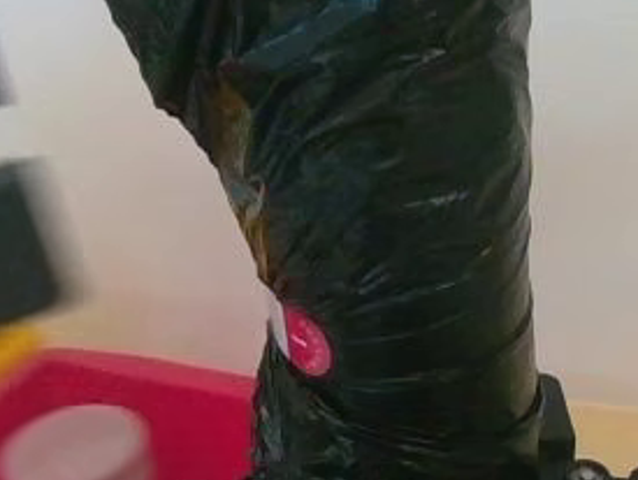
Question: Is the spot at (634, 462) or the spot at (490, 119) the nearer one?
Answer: spot at (490, 119)

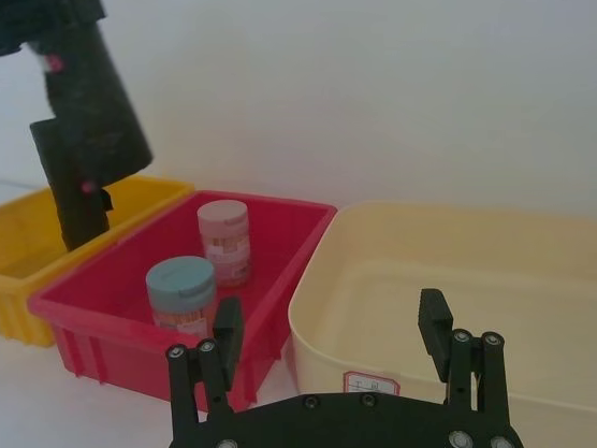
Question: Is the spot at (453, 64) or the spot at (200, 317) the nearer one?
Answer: spot at (200, 317)

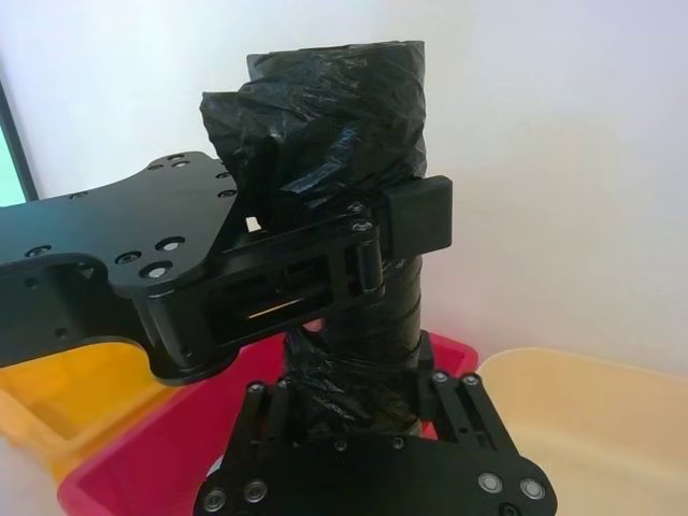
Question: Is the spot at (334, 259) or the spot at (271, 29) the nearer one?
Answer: spot at (334, 259)

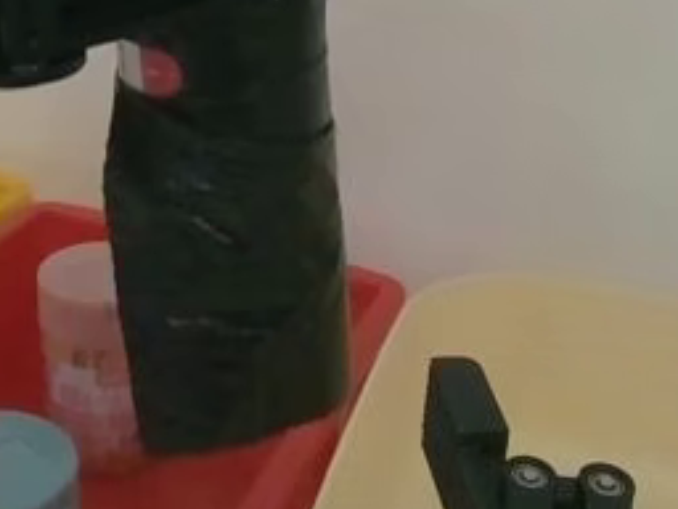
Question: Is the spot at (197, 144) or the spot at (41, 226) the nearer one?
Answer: spot at (197, 144)

